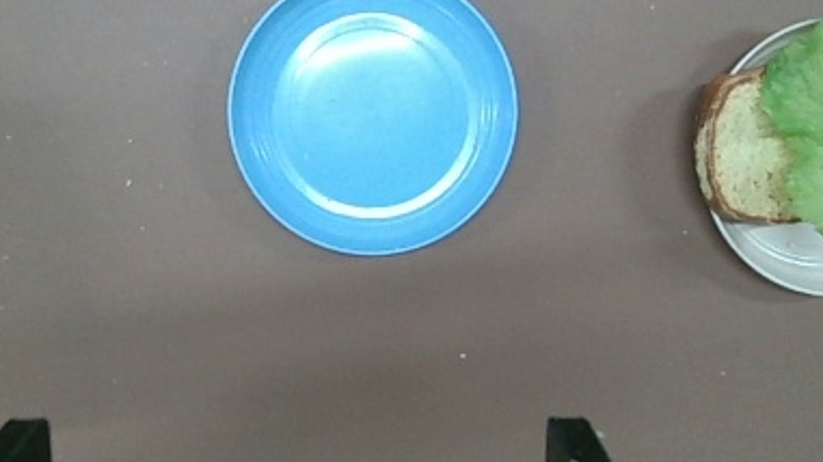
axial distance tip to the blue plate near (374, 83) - 43.4cm
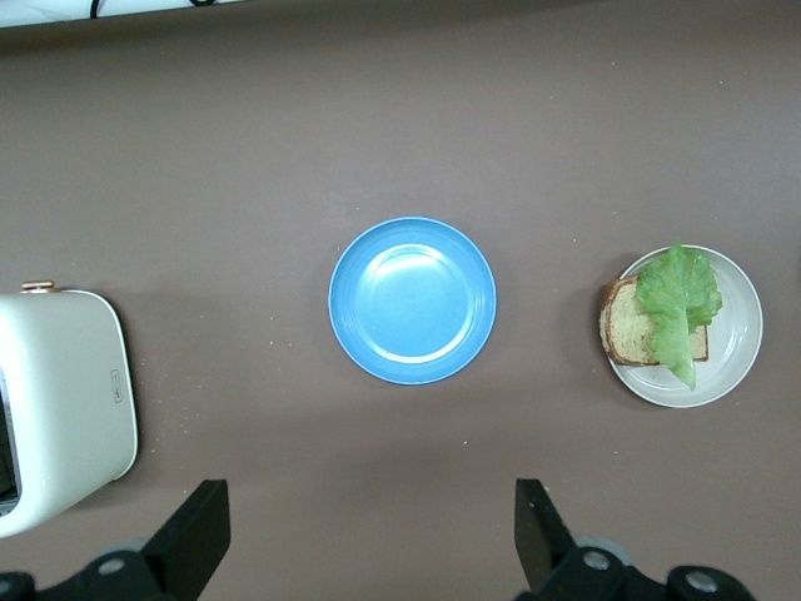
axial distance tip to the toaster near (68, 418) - 29.5cm
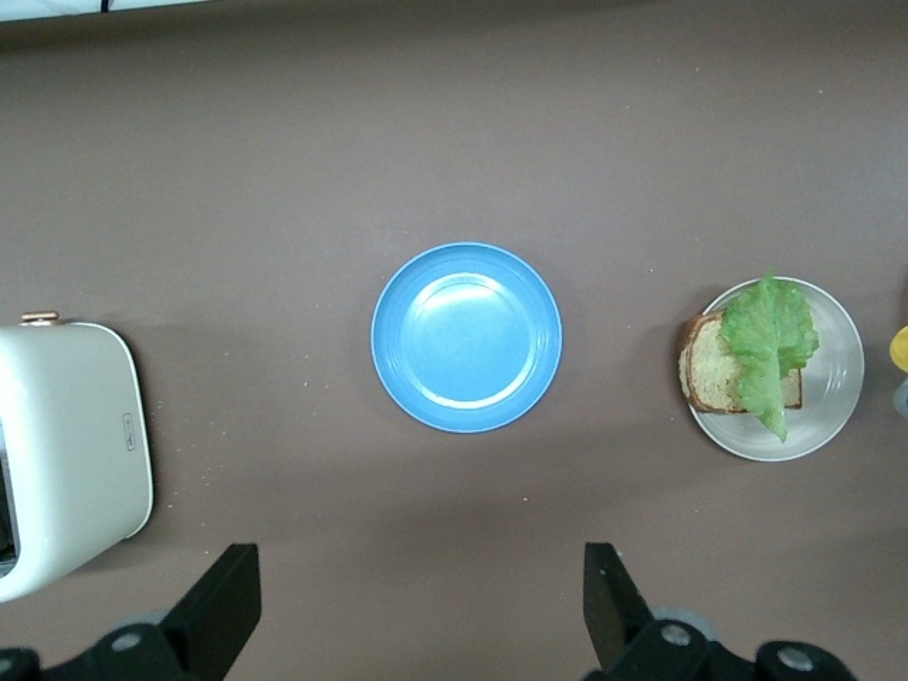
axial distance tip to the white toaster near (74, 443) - 30.0cm
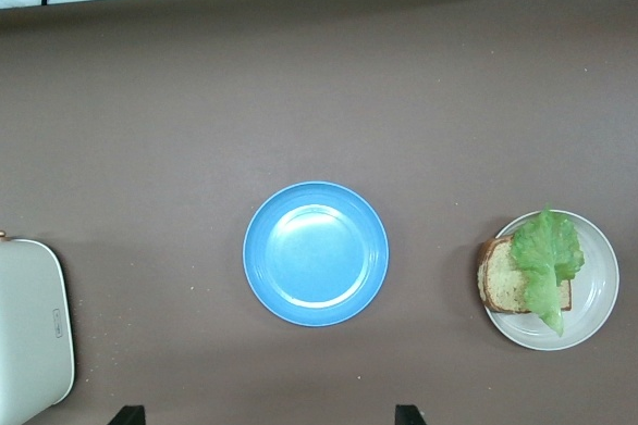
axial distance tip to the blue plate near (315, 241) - 43.5cm
